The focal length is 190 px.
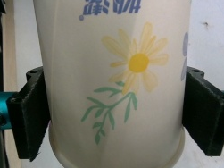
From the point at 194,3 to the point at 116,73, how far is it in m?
0.294

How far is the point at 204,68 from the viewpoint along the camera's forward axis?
0.250 meters

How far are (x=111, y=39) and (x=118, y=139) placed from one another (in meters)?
0.039

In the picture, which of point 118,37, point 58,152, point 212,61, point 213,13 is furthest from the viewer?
point 213,13

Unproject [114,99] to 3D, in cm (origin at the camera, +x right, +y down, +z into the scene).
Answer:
(0.1, 0.6, 7.2)

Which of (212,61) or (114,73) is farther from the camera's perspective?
(212,61)

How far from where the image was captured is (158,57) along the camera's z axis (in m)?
0.072

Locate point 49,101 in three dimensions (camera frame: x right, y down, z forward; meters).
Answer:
(-0.028, 0.008, 0.086)

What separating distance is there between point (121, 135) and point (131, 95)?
1.7 cm

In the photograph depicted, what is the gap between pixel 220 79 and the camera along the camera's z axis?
0.246m

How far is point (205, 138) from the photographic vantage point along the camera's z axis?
0.088 metres

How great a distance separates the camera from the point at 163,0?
0.067 m

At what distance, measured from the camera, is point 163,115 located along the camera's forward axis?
0.081m

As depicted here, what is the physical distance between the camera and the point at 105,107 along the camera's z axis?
7.3 cm

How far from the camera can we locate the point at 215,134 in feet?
0.275

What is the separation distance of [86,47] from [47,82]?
26 mm

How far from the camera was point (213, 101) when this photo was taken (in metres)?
0.084

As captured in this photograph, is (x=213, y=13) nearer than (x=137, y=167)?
No

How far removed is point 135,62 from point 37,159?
14.5 centimetres

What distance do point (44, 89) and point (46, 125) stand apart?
0.019 meters

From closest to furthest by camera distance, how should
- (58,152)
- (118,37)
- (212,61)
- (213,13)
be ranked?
1. (118,37)
2. (58,152)
3. (212,61)
4. (213,13)

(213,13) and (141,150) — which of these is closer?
(141,150)

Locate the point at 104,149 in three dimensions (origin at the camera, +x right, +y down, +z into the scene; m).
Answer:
(-0.003, 0.027, 0.078)
